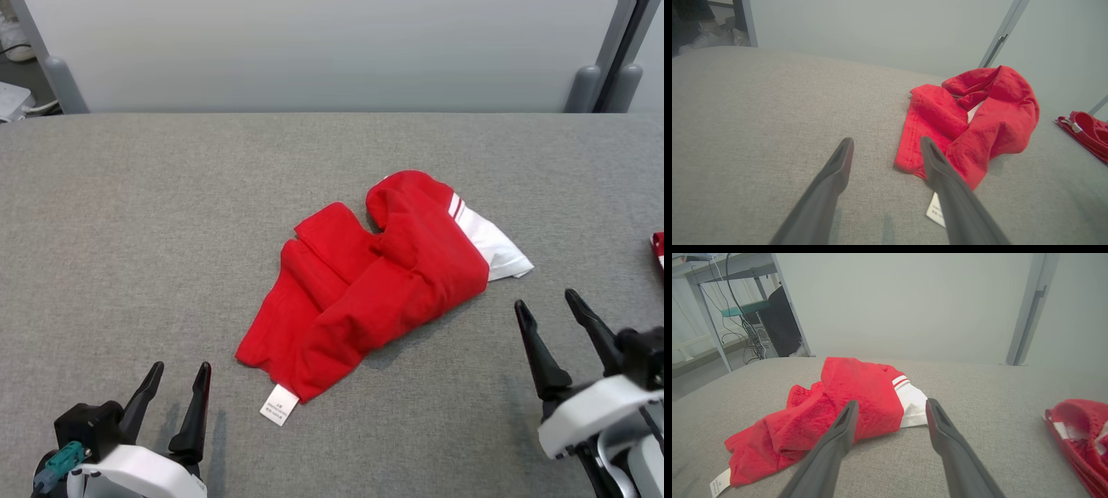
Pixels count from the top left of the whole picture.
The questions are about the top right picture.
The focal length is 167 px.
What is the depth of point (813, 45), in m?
0.641
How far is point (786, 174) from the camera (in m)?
0.155
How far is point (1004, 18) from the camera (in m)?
0.644
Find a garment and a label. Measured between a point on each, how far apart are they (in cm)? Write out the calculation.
Garment: pixel (978, 119), depth: about 20.5 cm
Label: pixel (935, 211), depth: about 16.4 cm
Gap in the image plane: about 11.4 cm
Depth gap = 20.5 - 16.4 = 4.1 cm
Distance = sqrt(gap in the image plane^2 + depth gap^2) = sqrt(11.4^2 + 4.1^2) = 12.1 cm
